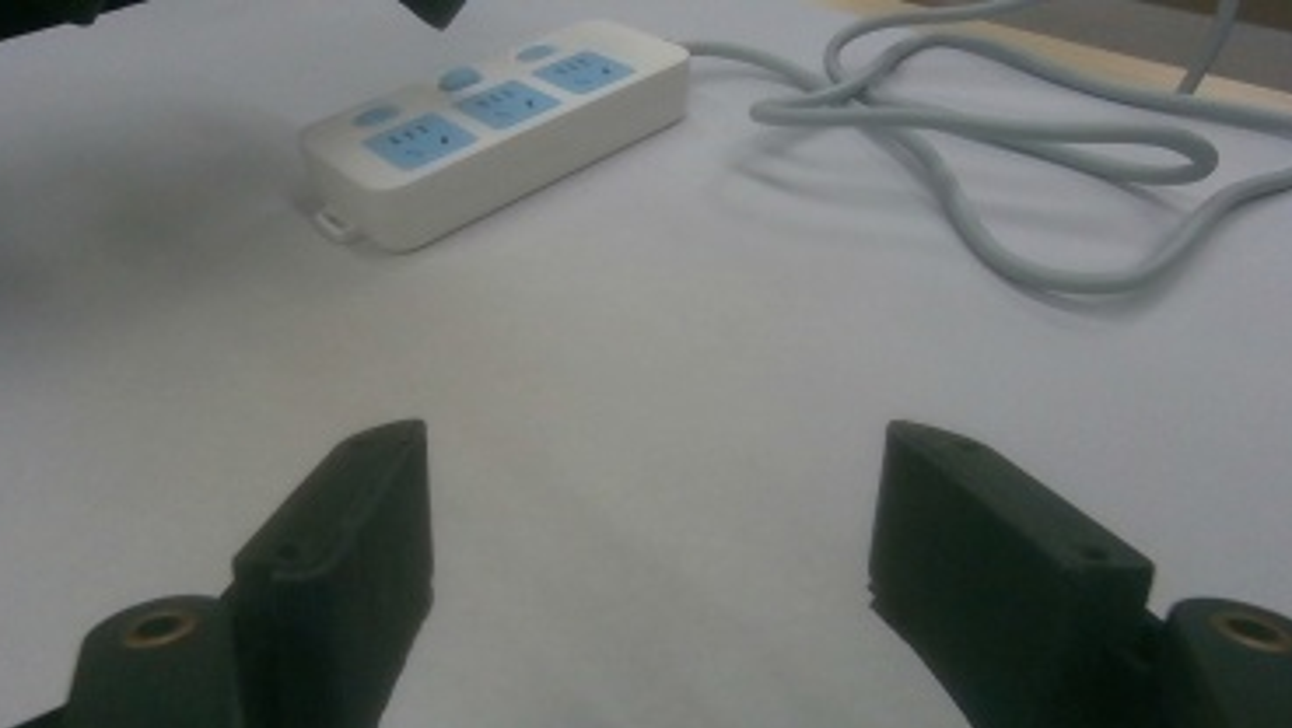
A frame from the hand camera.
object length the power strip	16 cm
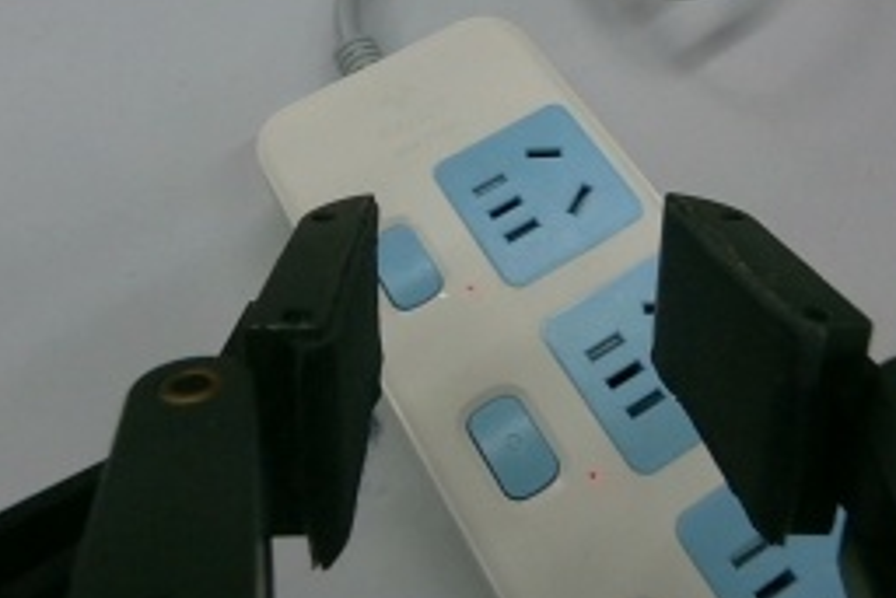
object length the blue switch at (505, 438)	2 cm
